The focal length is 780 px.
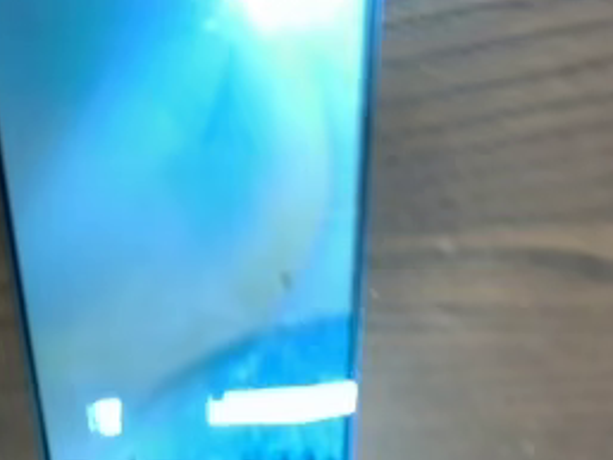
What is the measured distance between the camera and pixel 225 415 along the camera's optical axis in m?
0.177

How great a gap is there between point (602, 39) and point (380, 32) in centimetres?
4.6

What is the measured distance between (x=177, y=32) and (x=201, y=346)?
0.067 m

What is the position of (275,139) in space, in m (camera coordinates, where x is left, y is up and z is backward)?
(0.006, 0.017, -0.153)

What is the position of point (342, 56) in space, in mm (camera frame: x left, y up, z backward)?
(-6, 32, -149)

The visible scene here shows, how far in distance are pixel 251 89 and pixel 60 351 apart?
7.1 cm

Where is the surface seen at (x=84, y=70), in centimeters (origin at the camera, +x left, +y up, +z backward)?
(4.1, 2.9, -14.2)

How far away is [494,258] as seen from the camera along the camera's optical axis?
0.182 meters

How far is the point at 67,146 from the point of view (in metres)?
0.147

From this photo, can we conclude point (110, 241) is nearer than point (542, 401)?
Yes

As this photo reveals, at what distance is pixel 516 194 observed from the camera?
17.6 centimetres

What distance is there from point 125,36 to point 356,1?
0.043m

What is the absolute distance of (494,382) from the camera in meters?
0.195

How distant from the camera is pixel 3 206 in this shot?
15.9 cm

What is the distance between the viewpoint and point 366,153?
167mm

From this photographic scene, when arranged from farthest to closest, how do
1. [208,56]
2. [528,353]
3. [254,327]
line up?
[528,353] > [254,327] > [208,56]

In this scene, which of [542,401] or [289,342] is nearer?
[289,342]

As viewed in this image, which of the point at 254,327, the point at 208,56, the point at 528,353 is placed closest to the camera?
the point at 208,56

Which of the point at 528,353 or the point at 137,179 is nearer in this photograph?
the point at 137,179

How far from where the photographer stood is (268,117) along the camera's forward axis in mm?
151

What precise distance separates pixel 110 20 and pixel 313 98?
1.59 inches

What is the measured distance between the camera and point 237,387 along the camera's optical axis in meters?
0.174

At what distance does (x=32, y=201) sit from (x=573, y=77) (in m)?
0.113
